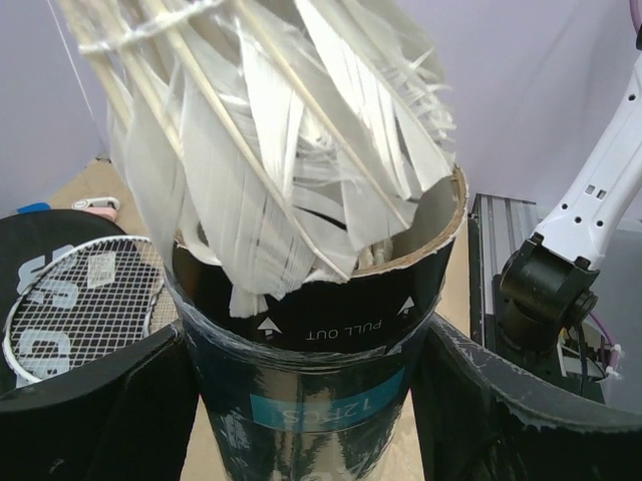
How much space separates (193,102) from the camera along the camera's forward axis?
0.207 feet

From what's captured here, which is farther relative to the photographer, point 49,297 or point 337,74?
point 49,297

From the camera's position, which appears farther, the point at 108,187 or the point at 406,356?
the point at 108,187

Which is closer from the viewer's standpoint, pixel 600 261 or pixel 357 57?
pixel 357 57

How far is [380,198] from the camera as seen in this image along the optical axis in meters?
0.069

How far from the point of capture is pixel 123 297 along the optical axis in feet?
1.843

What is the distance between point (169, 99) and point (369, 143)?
0.030 m

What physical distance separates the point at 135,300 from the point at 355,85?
21.98 inches

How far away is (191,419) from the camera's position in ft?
0.418

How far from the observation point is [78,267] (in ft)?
1.942

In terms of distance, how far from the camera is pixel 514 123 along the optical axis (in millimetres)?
641

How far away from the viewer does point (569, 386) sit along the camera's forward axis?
18.09 inches

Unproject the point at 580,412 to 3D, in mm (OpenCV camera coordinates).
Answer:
(41, 27, 65)

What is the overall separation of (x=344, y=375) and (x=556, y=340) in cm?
47.6

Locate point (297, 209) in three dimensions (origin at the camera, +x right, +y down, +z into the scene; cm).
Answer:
(-0.4, -0.5, 6.9)

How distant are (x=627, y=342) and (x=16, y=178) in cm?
90.1

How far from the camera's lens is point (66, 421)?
69 mm
